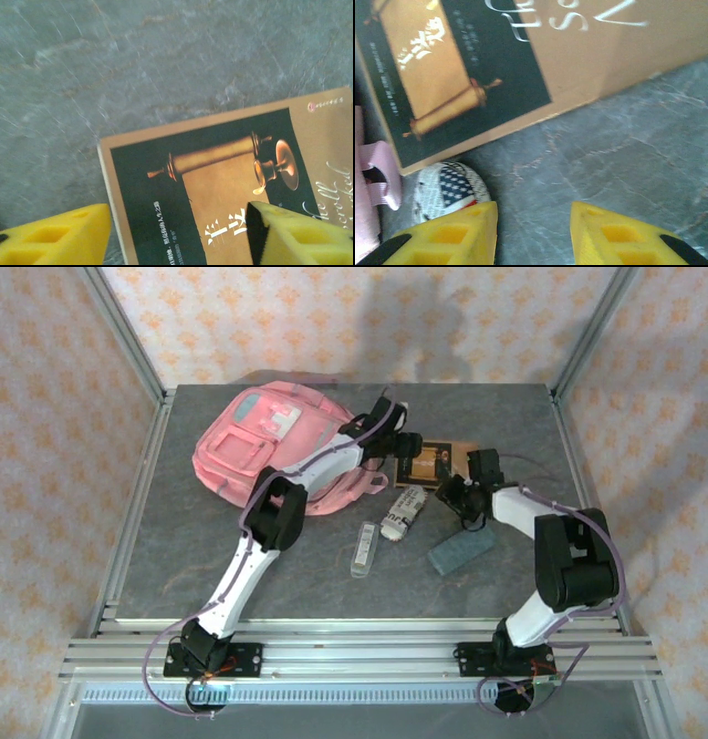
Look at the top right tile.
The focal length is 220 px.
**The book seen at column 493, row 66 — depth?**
10.9 cm

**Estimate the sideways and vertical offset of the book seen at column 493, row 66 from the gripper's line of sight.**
Left 2.1 cm, up 5.4 cm

